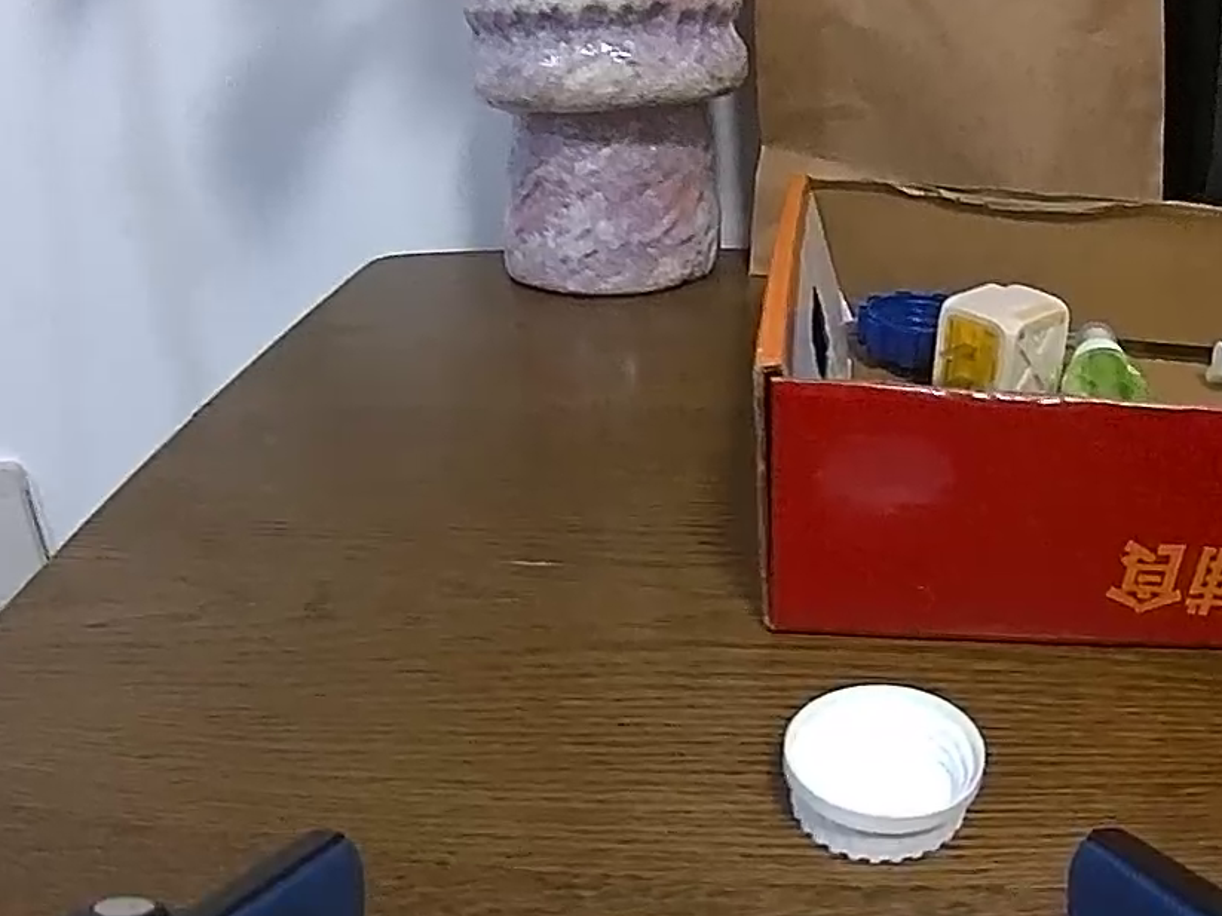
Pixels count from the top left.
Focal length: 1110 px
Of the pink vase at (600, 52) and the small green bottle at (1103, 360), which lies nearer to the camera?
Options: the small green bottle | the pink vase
the small green bottle
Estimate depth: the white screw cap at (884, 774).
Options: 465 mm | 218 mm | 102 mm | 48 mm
218 mm
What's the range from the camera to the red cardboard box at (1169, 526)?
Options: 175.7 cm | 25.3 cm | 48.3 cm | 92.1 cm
25.3 cm
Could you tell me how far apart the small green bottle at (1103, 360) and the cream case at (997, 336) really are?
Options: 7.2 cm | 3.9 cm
3.9 cm
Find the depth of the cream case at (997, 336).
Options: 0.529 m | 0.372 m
0.372 m
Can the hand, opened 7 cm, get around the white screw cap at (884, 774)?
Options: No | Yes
Yes
